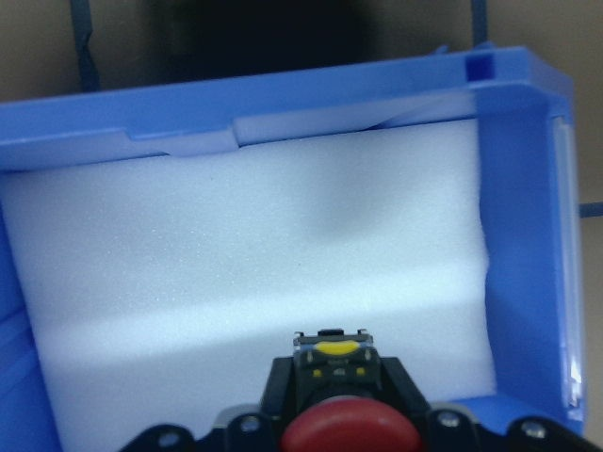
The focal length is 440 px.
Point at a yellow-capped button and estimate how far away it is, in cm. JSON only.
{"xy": [342, 347], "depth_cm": 14.1}
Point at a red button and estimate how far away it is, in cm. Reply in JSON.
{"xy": [356, 424], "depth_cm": 10.7}
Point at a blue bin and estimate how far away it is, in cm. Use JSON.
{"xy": [378, 96], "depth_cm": 13.5}
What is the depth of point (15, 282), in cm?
23.2
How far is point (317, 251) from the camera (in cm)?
25.3
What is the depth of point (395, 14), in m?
0.266
